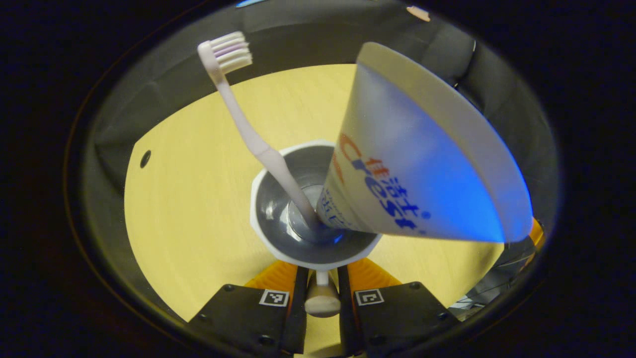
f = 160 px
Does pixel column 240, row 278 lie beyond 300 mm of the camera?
No
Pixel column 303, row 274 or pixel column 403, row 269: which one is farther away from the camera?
Pixel column 403, row 269
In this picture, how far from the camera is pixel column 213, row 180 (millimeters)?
204 mm
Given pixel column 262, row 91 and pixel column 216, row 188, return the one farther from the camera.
Pixel column 262, row 91
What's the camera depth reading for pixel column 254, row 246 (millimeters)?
173 mm
